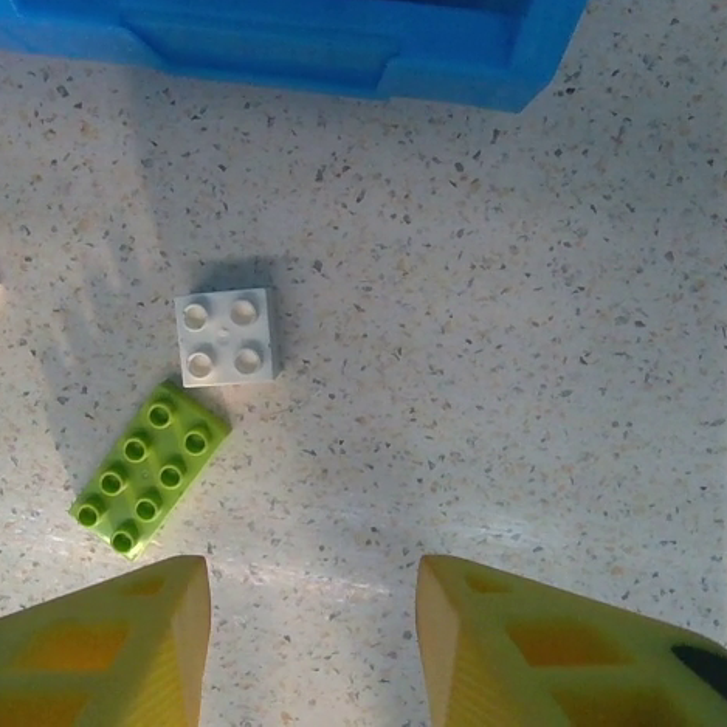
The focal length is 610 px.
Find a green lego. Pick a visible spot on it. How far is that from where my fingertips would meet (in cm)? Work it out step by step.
Where the fingertips would meet: at (312, 586), depth ≈ 9.3 cm
Green lego: at (174, 436), depth ≈ 22.0 cm
Forward = object depth − fingertip depth = 22.0 − 9.3 = 12.7 cm
Right of the fingertips ≈ -4.8 cm
Down from the fingertips ≈ -0.7 cm
Total distance = √(forward² + right² + down²) = √(12.7² + (-4.8)² + (-0.7)²) = 13.6 cm
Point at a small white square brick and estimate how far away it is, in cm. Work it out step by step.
Position in the image: (223, 327)
Edge pixels: (178, 343), (271, 333)
Span in the image = √((271 − 178)² + (343 − 333)²) = 94 px
Real span ≈ 3.2 cm
Distance from the camera = focal length × real span ÷ span in the image = 610 × 3.2 ÷ 94 = 20.8 cm
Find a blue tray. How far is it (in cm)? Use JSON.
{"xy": [472, 44], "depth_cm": 15.0}
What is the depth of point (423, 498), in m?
0.224
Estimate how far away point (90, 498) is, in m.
0.226
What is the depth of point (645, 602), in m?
0.221
